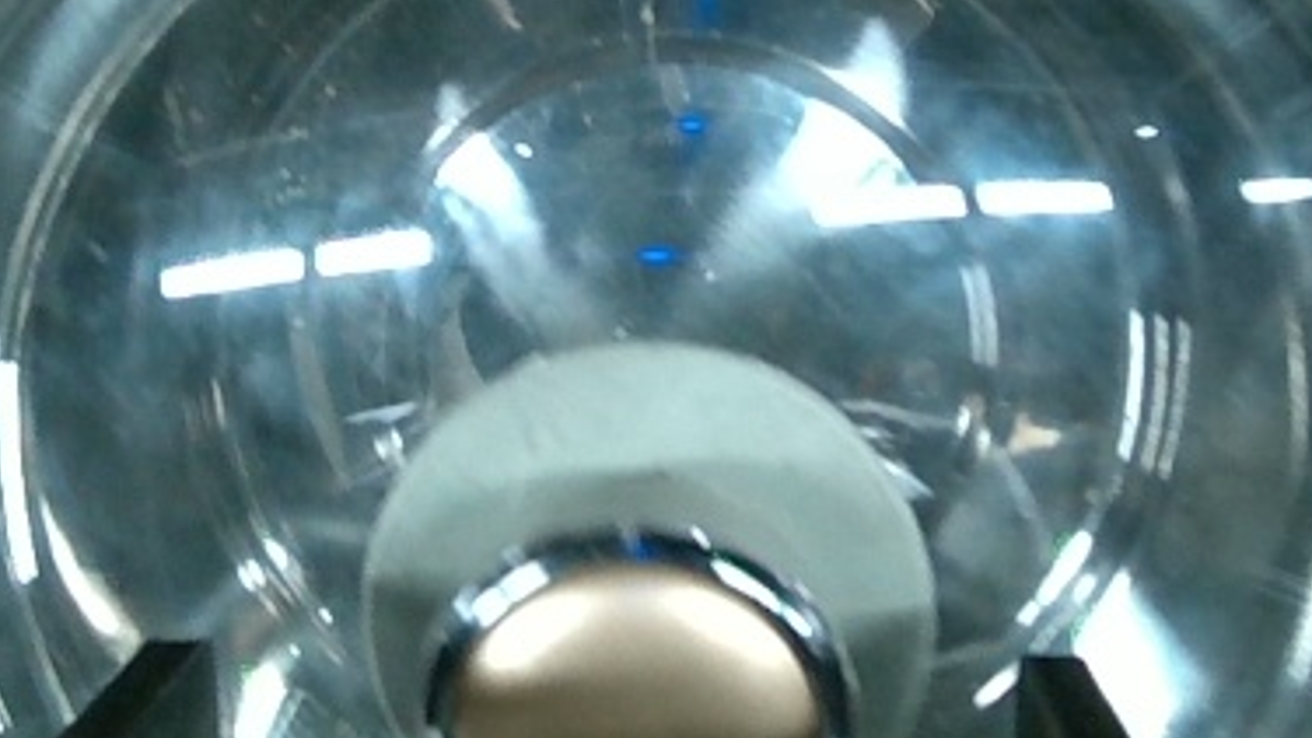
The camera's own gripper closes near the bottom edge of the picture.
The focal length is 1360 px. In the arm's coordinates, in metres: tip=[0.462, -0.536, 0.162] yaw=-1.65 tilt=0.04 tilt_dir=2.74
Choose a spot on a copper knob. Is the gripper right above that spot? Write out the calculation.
Copper knob: pixel (631, 711)
Going straight down, the gripper lands at: (618, 723)
Offset right in the image ~ 0.004 m
Offset up in the image ~ 0.015 m
Image right, in the arm's axes = (cos(yaw), sin(yaw)) = (cos(-1.65), sin(-1.65)) = (-0.079, -0.997)
Image up, in the arm's axes = (-sin(yaw), cos(yaw)) = (0.997, -0.079)
Move = offset right * image right + offset up * image up = 0.004 * (-0.079, -0.997) + 0.015 * (0.997, -0.079) = (0.015, -0.005) m
Goal = tip + move = (0.462, -0.536) + (0.015, -0.005) = (0.477, -0.541) m
Distance to move = sqrt(0.015**2 + (-0.005)**2) = 0.016 m
Lined up (within 0.02 m)? 0.016 < 0.02, so yes
